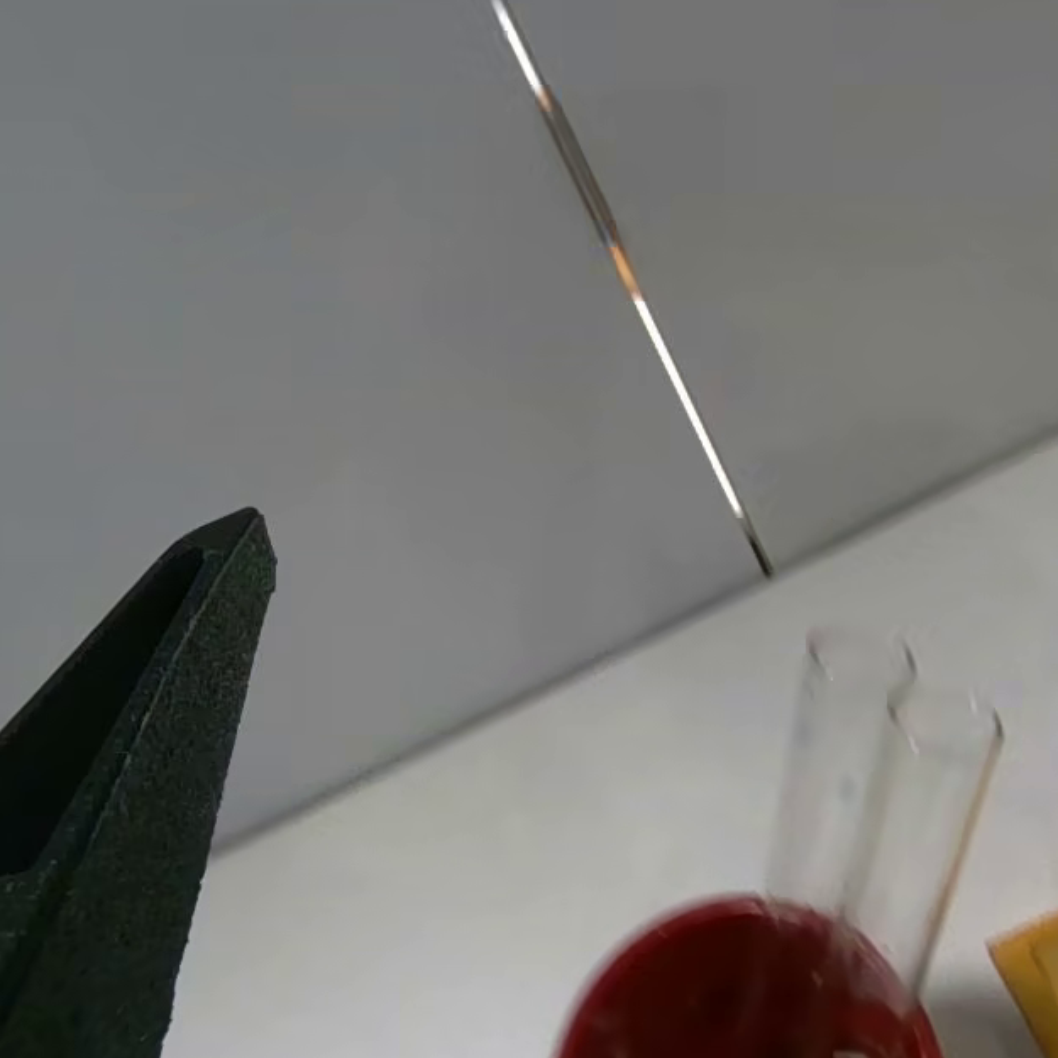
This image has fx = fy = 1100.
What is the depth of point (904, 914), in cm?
31.4
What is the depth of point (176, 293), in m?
0.272
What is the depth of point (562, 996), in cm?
34.0
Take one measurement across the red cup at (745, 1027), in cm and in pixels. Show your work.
Physical span ≈ 7.6 cm
Endpoints: (568, 1027), (932, 1029)
Span in pixels = sqrt((932 - 568)^2 + (1029 - 1027)^2) = 364 px
